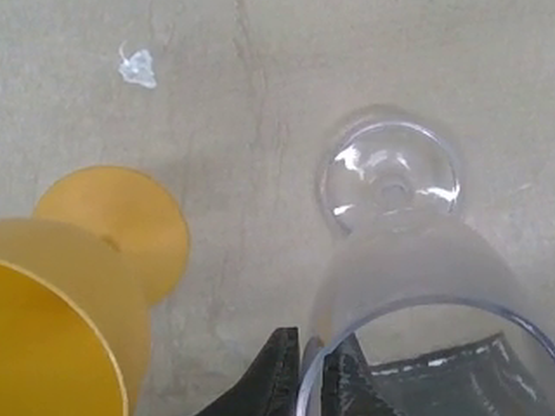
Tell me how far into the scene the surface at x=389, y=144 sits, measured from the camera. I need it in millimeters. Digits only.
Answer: 331
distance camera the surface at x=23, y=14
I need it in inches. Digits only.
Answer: 12.4
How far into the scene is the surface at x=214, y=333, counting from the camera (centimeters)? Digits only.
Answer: 35.0
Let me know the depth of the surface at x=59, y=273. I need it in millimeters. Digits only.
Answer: 178
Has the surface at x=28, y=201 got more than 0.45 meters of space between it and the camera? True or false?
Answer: False
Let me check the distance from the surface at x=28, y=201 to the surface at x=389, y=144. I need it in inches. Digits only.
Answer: 6.9
